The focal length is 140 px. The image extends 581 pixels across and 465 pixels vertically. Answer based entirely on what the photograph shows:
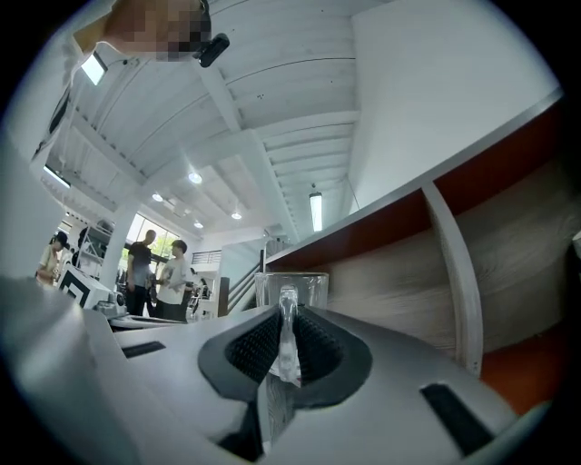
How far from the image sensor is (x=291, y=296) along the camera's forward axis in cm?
9.6

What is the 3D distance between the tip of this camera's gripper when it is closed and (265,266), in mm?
195

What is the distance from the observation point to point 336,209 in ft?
9.555

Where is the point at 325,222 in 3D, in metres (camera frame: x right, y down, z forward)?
(0.860, -0.293, 3.377)

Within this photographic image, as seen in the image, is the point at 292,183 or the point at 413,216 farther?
the point at 292,183

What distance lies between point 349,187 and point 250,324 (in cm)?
236.3

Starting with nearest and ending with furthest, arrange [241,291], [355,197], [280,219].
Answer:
[355,197] < [280,219] < [241,291]

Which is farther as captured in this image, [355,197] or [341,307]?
[355,197]

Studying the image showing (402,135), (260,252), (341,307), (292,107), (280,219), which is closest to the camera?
(341,307)

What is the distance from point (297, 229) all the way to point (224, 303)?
2.528 m

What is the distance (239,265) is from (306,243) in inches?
145.17

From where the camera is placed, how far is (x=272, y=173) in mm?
1897

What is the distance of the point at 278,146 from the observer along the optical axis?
1627 millimetres

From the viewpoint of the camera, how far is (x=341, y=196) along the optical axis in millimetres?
2538

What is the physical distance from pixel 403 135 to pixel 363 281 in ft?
3.222

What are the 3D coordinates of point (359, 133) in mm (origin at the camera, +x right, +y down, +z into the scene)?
(760, -1116, 1220)

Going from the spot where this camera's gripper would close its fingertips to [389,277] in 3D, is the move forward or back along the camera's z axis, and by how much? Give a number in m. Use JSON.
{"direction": "forward", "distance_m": 0.089}

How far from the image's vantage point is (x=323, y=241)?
0.623ft

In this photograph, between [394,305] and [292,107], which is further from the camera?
[292,107]

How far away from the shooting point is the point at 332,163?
1.864 m

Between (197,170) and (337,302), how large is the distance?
2.082m

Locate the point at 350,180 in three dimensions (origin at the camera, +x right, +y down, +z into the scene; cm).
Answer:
(91.0, -81.8, 191.7)

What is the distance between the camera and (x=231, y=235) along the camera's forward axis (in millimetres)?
4693

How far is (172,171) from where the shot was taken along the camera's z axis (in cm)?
143.1

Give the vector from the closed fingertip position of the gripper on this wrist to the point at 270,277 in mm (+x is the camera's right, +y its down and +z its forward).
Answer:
(-10, -16, 5)

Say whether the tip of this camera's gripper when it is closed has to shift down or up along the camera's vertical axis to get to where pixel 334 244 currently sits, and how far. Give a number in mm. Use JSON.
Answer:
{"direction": "up", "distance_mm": 36}

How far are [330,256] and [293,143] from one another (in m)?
1.817
